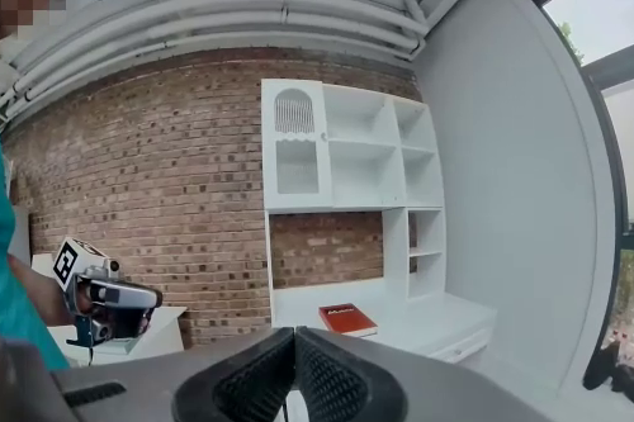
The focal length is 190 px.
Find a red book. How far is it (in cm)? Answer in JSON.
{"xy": [348, 319], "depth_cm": 74.2}
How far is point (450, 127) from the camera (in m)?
1.033
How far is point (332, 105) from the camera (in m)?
0.981
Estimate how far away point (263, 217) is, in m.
1.117
